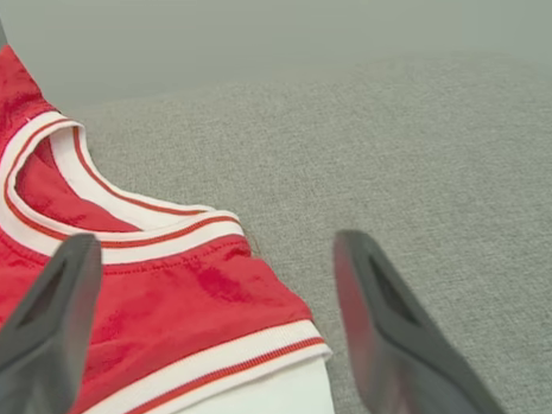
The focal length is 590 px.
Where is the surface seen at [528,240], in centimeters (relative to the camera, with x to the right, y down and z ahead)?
(11.3, 1.5, 28.1)

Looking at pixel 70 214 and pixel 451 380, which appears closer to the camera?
pixel 451 380

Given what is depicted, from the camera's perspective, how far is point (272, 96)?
42.7 centimetres

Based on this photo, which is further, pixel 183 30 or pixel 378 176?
pixel 183 30

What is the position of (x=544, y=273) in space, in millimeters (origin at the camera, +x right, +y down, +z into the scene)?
(112, 28, 263)

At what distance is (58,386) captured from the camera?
8.1 centimetres

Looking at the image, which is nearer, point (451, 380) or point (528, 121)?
point (451, 380)

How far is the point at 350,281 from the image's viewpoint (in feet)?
0.33

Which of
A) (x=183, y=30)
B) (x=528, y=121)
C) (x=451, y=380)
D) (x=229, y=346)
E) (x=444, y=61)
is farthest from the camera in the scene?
(x=183, y=30)

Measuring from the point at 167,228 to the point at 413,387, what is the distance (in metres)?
0.20

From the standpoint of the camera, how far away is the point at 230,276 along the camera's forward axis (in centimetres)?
24.3

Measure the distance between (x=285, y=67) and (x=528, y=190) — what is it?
0.52 metres

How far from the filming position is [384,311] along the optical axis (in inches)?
3.59

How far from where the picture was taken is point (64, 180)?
30.4cm

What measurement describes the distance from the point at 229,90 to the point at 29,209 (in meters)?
0.21

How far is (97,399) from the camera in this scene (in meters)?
0.20

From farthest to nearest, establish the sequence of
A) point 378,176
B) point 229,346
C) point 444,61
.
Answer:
point 444,61
point 378,176
point 229,346

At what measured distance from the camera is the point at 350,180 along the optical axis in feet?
1.06

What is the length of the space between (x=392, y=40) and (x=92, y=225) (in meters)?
0.61

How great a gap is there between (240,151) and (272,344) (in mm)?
160

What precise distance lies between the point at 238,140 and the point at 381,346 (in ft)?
0.94

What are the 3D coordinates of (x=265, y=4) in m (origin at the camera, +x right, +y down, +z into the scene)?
(-0.013, -0.252, 0.731)

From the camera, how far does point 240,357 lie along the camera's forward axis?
8.45 inches
